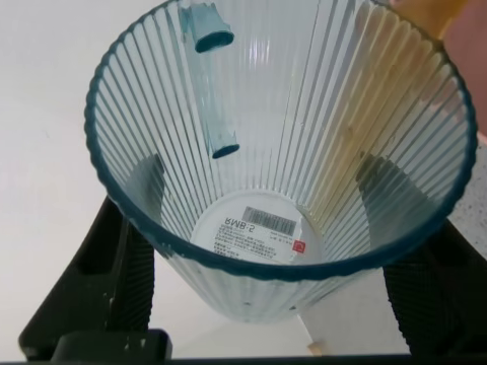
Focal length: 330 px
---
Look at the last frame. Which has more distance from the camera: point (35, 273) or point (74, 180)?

Point (35, 273).

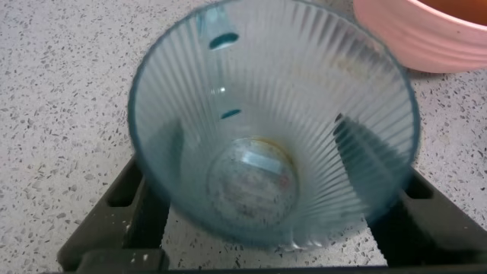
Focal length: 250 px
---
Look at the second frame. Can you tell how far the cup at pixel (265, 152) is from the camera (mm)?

162 millimeters.

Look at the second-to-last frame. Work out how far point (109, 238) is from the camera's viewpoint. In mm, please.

85 millimeters.

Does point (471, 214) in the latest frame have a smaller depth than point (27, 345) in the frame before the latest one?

No.

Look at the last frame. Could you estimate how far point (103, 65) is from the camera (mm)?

214 millimeters.

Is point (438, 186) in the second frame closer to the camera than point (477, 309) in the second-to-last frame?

No.

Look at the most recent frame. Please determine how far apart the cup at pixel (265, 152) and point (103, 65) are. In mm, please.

163 millimeters.

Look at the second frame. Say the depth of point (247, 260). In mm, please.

147 millimeters.

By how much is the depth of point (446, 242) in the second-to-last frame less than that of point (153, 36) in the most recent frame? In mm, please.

146 millimeters.

